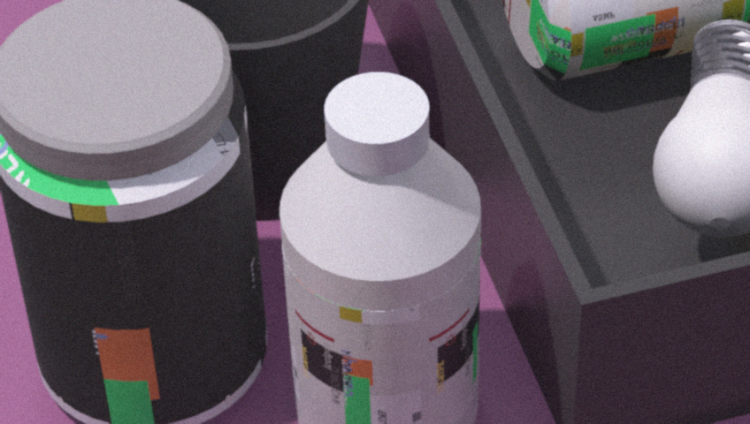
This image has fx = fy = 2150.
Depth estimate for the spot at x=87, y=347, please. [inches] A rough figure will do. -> 26
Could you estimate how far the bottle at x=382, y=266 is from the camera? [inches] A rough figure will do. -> 25
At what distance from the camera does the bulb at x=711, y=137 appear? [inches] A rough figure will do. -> 27
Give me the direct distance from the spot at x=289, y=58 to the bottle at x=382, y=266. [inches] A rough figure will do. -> 4
